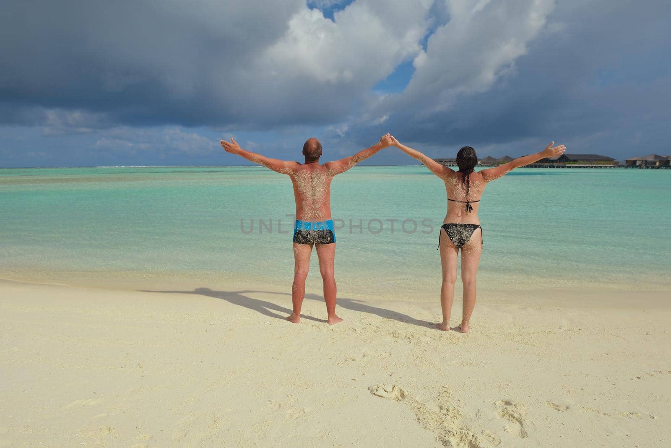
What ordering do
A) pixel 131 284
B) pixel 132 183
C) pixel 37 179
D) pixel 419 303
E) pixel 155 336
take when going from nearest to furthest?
pixel 155 336
pixel 419 303
pixel 131 284
pixel 132 183
pixel 37 179

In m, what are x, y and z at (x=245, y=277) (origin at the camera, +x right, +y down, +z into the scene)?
(-1.75, 1.05, 7.61)

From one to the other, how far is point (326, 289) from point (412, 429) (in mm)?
2296

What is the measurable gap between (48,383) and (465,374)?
142 inches

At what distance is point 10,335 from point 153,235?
311 inches

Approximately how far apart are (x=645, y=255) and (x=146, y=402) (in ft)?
34.7

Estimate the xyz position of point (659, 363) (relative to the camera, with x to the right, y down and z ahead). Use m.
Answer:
(3.20, 1.38, 3.83)

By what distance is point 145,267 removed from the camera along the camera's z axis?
8.23 m

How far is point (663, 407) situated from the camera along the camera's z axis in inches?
121

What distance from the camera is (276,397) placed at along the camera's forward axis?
10.4ft

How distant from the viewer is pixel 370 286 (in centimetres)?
702

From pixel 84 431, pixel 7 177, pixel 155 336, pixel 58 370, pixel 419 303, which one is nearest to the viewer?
pixel 84 431

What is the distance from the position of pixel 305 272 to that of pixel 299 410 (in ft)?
7.05

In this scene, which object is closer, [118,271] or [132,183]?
[118,271]

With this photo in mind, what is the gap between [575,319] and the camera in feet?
16.7

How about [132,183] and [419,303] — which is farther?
[132,183]

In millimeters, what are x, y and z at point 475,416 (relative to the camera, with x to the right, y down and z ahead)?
(1057, 1448, 2924)

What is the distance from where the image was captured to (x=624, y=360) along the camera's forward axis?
3.89 meters

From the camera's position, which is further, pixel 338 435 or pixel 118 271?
pixel 118 271

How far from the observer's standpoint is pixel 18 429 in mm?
2686

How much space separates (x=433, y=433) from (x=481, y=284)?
4.71 m

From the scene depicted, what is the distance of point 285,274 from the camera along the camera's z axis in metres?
7.94

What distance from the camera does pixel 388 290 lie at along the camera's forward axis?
677 cm
